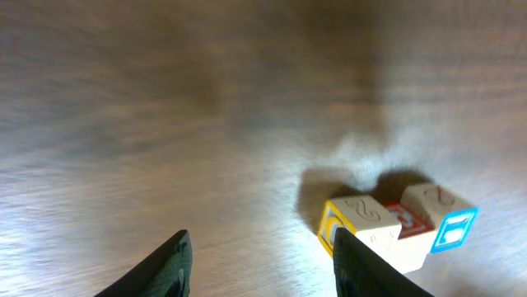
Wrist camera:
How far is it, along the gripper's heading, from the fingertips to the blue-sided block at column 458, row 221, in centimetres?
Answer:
5.5 cm
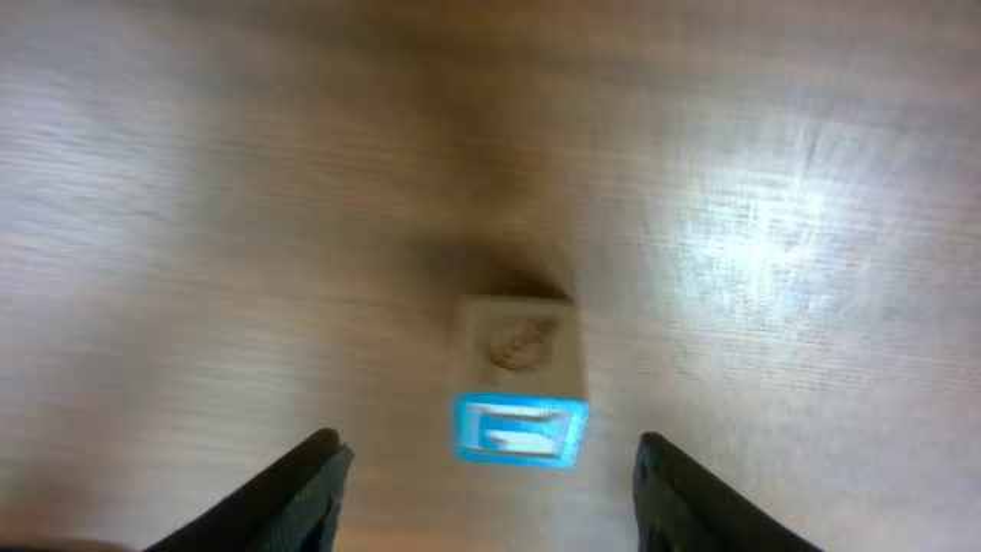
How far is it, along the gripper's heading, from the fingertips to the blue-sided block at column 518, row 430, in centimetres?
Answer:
2.0 cm
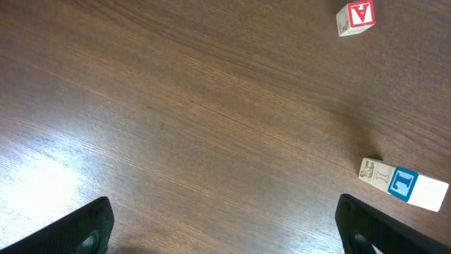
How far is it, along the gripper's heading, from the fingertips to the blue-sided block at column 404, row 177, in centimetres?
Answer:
11.6 cm
